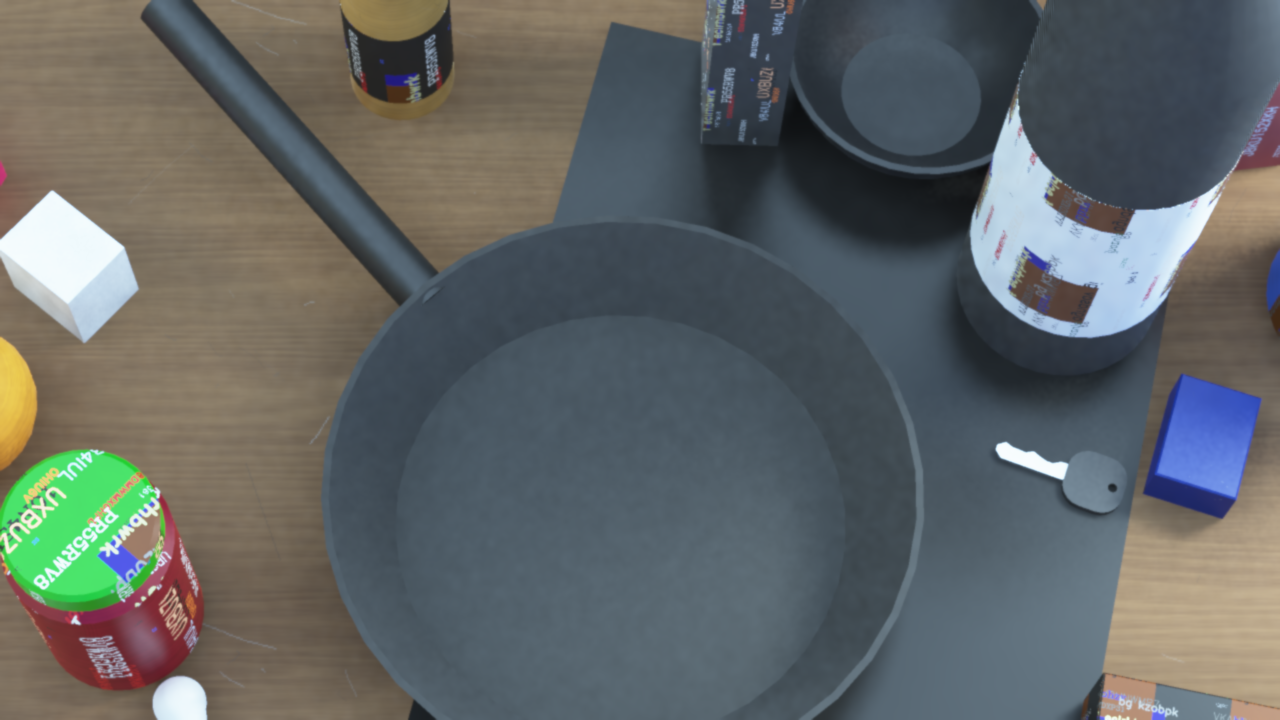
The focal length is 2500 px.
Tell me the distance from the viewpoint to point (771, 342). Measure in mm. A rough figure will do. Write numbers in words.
One thousand fifty-six millimetres
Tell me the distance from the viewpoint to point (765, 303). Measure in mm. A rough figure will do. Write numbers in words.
One thousand forty-eight millimetres
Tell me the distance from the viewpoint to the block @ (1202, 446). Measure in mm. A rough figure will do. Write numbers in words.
One thousand thirty-three millimetres
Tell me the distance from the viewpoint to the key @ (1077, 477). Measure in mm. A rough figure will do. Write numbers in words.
One thousand forty-eight millimetres
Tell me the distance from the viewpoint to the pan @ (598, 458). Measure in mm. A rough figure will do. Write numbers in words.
One thousand forty-three millimetres
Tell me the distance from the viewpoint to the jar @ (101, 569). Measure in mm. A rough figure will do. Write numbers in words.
Nine hundred four millimetres
